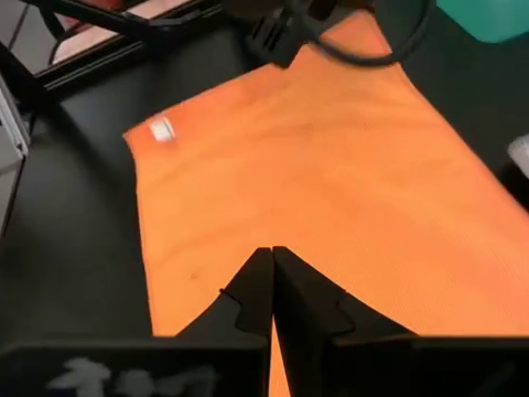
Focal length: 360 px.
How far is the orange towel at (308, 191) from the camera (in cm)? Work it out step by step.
Real size ≈ 32.3 cm
Edges: (138, 191), (505, 191)
Size in pixels = 505 − 138 = 367 px
Depth = focal length × real size ÷ size in pixels = 360 × 32.3 ÷ 367 = 31.7 cm
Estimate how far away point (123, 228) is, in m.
0.36
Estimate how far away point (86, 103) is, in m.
0.52
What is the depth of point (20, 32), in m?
3.00
